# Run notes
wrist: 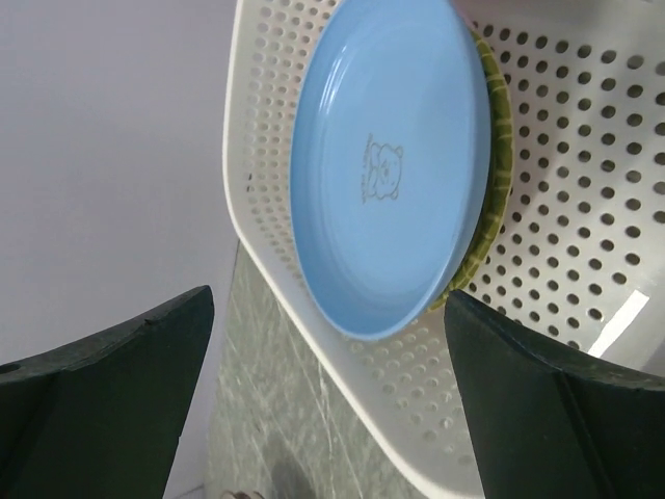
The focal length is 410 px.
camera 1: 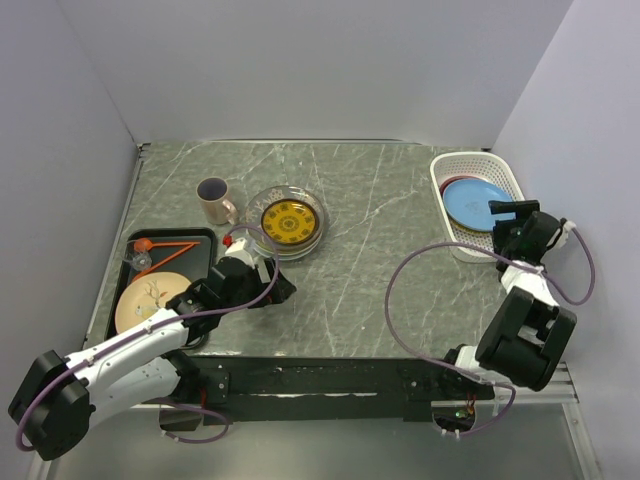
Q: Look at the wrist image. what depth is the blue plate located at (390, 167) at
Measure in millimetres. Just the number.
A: 242
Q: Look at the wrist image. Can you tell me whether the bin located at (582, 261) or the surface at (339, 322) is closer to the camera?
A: bin located at (582, 261)
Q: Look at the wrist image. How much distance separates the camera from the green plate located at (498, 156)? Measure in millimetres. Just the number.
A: 183
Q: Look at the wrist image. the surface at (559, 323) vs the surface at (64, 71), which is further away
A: surface at (64, 71)
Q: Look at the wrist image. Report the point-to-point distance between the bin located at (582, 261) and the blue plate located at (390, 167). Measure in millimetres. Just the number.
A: 113
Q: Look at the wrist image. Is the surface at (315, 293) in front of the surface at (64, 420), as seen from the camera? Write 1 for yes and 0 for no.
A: 0
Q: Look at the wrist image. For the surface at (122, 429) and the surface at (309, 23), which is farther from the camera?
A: surface at (309, 23)
